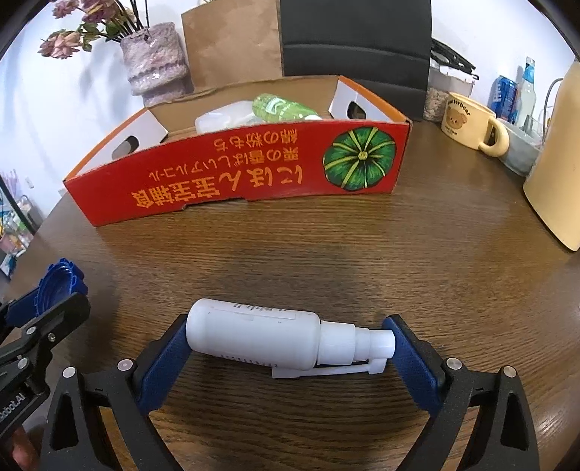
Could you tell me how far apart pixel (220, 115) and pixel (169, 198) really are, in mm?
Approx. 137 mm

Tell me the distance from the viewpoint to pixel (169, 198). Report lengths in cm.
Approx. 17.9 cm

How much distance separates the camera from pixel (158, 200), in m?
Approx. 0.180 m

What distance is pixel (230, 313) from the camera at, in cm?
Approx. 9.6 cm

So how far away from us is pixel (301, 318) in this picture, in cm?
Approx. 9.6 cm

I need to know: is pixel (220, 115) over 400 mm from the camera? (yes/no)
No

